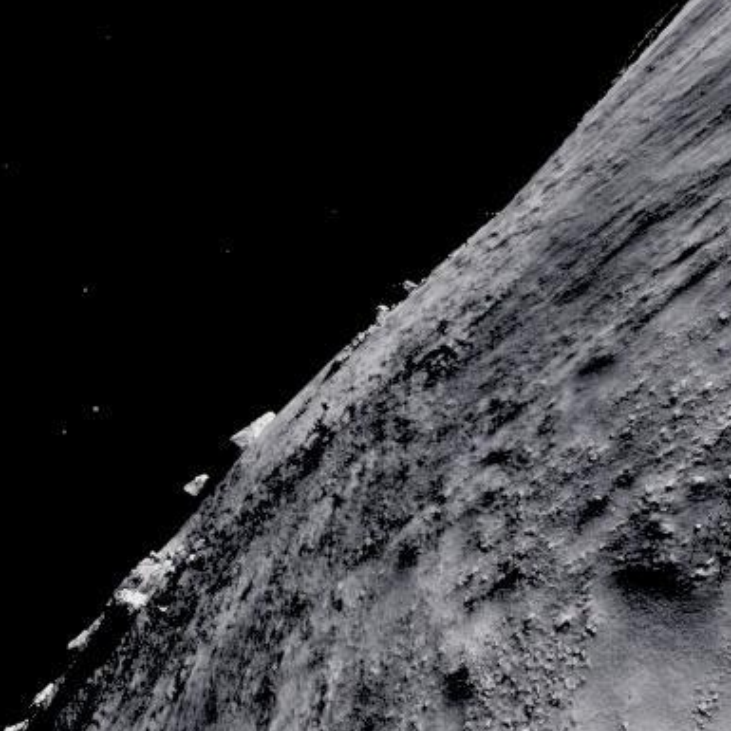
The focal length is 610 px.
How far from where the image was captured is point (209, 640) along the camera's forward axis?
64.4ft

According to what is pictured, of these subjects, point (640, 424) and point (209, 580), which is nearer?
point (640, 424)

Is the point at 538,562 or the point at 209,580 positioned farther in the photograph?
the point at 209,580

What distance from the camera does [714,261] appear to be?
22.3 feet

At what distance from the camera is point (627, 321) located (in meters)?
8.12

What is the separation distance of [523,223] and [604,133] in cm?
430

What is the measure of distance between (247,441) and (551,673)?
193 feet

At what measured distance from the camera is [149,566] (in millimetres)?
45144

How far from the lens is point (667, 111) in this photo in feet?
50.9

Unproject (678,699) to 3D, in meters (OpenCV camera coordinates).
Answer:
(1.67, 1.75, 3.56)

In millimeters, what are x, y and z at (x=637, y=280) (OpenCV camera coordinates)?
(4125, -1345, 9200)

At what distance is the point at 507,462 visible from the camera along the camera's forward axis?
8.90 meters

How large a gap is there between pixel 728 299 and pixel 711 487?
2327 mm

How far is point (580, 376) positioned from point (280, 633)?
868cm

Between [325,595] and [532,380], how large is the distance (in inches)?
232

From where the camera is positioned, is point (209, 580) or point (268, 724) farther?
point (209, 580)

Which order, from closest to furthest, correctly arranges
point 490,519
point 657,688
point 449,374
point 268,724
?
point 657,688 < point 490,519 < point 268,724 < point 449,374

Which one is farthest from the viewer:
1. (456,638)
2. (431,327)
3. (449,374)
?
(431,327)

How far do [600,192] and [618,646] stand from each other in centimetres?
1354

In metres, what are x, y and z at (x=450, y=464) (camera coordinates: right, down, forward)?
(1.55, 1.71, 11.43)

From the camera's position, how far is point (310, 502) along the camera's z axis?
20480 millimetres

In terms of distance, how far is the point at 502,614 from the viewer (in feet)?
20.2

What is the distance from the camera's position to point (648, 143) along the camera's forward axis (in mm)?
14827
